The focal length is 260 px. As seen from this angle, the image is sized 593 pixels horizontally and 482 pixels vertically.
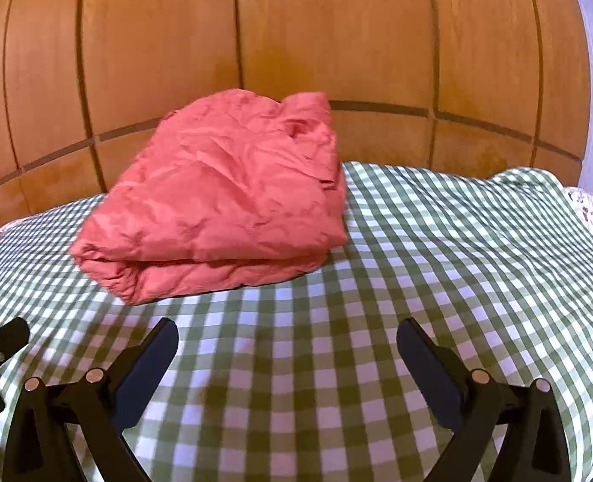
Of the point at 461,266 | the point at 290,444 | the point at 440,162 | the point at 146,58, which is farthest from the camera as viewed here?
the point at 440,162

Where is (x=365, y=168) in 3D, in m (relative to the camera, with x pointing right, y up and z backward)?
(0.141, 0.147, -0.513)

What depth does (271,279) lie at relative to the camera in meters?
0.242

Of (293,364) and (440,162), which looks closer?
(293,364)

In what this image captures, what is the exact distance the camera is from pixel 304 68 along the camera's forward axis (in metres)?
0.437

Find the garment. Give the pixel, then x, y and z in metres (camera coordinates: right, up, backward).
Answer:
(218,213), at (-0.063, 0.022, -0.209)

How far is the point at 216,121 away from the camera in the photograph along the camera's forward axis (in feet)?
1.020

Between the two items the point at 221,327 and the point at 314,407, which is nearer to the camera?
the point at 314,407

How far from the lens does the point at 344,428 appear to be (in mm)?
132

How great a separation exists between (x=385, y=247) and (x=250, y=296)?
161 millimetres

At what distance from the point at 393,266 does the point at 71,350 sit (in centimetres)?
34.1

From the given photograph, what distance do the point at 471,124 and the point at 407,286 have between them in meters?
0.553

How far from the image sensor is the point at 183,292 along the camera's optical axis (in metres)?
0.227

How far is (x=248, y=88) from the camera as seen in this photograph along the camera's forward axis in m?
0.454

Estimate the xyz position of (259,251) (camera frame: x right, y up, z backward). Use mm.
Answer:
(-30, -9, -218)

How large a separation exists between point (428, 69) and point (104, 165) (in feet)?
2.595

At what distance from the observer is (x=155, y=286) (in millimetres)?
217

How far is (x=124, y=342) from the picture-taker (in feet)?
0.616

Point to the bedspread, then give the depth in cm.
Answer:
(458,260), 26.7 cm
